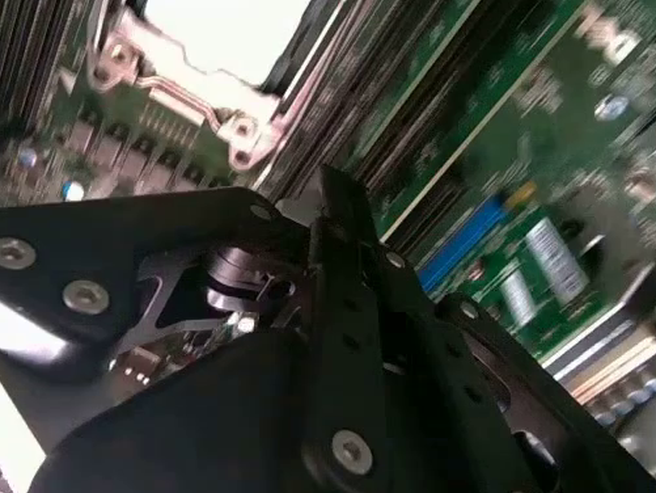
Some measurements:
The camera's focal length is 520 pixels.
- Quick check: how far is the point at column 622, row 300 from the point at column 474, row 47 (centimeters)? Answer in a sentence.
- The distance from the point at column 622, row 300 to the point at column 474, row 47 is 8.5 cm.
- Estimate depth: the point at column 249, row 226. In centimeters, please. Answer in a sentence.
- Measured from the camera, the point at column 249, row 226 is 11.3 cm away.
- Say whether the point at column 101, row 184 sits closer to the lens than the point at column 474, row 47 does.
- No
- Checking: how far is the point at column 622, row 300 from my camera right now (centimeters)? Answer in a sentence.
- The photo places the point at column 622, row 300 at a depth of 12.9 cm.
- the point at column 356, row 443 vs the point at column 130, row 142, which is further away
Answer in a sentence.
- Comparing how far the point at column 356, row 443 and the point at column 130, row 142 are from the camera, the farther is the point at column 130, row 142.
